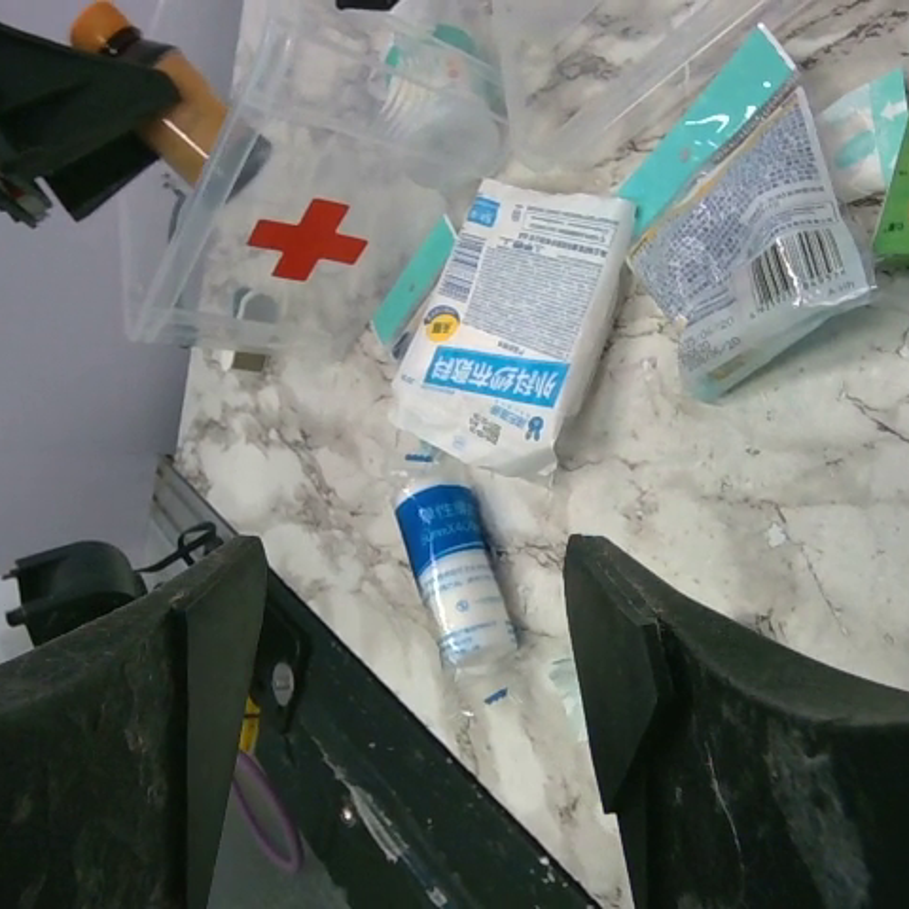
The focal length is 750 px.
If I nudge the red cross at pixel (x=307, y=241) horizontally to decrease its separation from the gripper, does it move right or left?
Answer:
right
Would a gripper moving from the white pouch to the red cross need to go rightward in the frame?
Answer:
no
